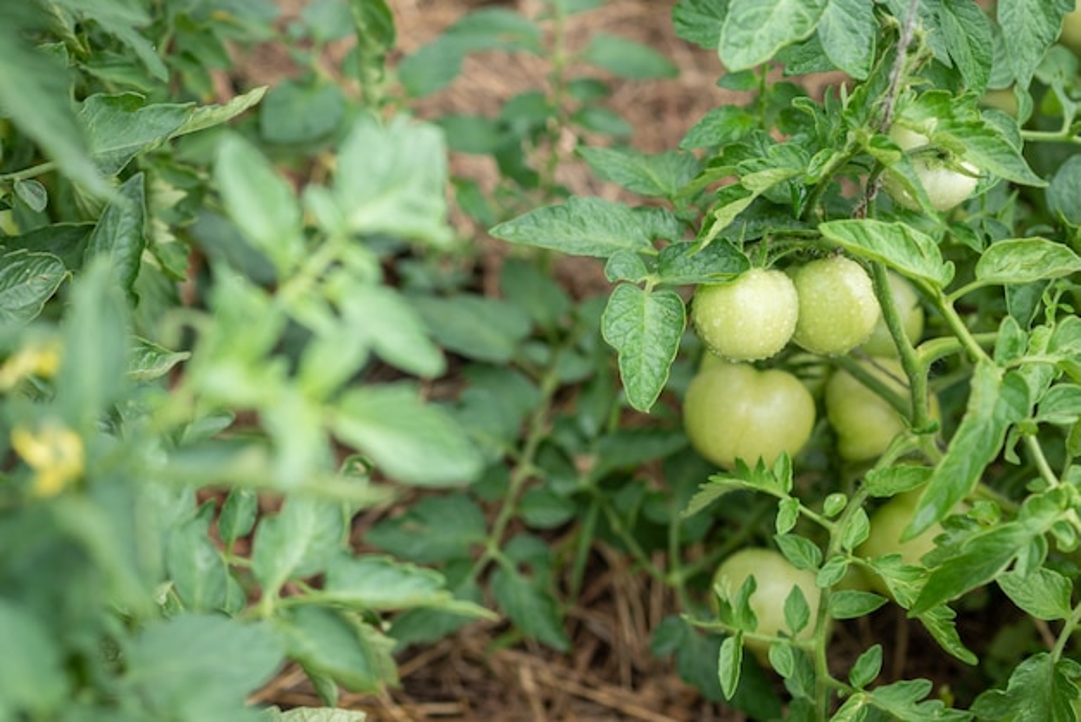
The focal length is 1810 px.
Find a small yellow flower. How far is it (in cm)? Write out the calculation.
Position in the image: (50, 456)
Edge pixels: (23, 427), (71, 481)
Size in pixels = sqrt((71 - 23)^2 + (481 - 427)^2) = 72 px
True size ≈ 2.4 cm
Distance = focal length * true size / size in pixels = 1810 * 2.4 / 72 = 60.3 cm
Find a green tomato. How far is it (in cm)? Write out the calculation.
Position in the image: (746, 413)
Edge pixels: (684, 411), (814, 417)
Size in pixels = sqrt((814 - 684)^2 + (417 - 411)^2) = 130 px
True size ≈ 6.8 cm
Distance = focal length * true size / size in pixels = 1810 * 6.8 / 130 = 94.7 cm
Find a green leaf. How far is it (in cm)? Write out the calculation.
Position in the image: (971, 444)
Edge pixels: (910, 538), (1012, 373)
Size in pixels = sqrt((1012 - 910)^2 + (538 - 373)^2) = 194 px
True size ≈ 7.9 cm
Distance = focal length * true size / size in pixels = 1810 * 7.9 / 194 = 73.7 cm
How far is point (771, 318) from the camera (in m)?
0.841
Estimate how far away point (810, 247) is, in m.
0.875
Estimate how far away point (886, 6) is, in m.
0.859
